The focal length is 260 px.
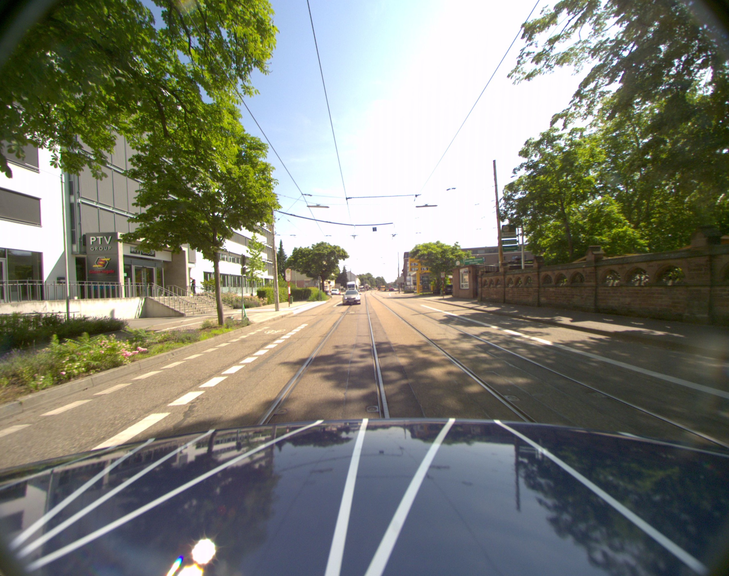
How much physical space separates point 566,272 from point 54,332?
2066 cm

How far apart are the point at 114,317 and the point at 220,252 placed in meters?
7.91

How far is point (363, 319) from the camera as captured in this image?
44.5ft

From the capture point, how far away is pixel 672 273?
8248mm

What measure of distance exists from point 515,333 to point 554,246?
10.5 metres

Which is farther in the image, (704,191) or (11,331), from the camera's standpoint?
(704,191)

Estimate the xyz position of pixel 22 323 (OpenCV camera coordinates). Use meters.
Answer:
(-11.36, 1.06, 8.46)

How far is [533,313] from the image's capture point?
522 inches

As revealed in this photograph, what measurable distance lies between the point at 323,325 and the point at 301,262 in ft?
91.7

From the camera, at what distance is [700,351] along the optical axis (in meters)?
5.69

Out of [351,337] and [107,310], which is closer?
[351,337]

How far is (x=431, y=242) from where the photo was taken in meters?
40.2

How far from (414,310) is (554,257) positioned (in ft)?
33.6

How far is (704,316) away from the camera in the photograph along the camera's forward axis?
7270 mm

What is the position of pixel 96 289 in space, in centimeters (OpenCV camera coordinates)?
(-1657, -9, 1572)

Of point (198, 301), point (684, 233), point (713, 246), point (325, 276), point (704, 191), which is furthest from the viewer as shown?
point (325, 276)

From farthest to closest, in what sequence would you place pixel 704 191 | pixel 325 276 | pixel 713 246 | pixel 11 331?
pixel 325 276 → pixel 704 191 → pixel 11 331 → pixel 713 246

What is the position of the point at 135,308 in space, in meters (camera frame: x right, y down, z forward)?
(-14.04, 1.09, 15.60)

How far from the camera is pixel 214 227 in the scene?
376 inches

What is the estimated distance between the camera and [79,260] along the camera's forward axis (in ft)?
54.6

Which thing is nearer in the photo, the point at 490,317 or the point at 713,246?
the point at 713,246

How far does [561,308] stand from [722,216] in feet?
75.0

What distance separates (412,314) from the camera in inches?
609
